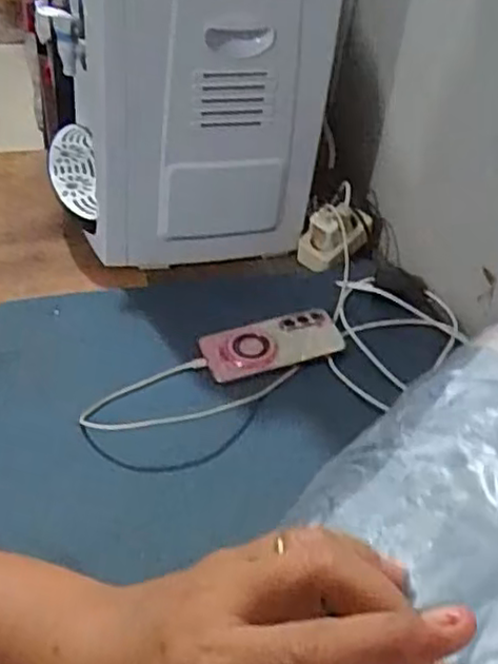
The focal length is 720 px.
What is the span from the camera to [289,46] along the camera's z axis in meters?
0.81

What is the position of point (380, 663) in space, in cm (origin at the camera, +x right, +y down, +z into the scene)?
(3.5, 8.8, 19.6)

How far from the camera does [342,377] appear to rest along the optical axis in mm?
797

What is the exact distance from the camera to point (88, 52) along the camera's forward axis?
0.88 metres

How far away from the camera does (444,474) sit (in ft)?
1.00

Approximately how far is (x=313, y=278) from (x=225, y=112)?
25.6 cm

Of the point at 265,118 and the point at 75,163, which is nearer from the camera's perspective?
the point at 265,118

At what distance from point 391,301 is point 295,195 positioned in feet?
0.68

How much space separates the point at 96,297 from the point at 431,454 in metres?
0.66

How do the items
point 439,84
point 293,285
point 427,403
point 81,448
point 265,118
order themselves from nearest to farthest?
1. point 427,403
2. point 81,448
3. point 265,118
4. point 293,285
5. point 439,84

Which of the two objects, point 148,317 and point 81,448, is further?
point 148,317

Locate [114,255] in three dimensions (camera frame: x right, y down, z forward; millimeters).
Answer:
(-181, -102, 962)

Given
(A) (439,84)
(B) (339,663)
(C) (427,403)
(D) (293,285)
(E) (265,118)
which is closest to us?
(B) (339,663)

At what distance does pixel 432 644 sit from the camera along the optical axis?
187mm

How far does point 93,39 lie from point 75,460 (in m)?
0.50

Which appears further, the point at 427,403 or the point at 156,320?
the point at 156,320

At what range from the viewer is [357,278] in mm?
954

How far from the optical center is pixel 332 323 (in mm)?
881

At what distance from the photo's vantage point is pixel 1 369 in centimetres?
81.3

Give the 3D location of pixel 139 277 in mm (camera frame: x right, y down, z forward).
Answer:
(-147, -73, 964)

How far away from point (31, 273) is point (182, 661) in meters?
0.80

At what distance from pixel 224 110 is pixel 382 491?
24.81 inches

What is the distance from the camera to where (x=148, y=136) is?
35.02 inches
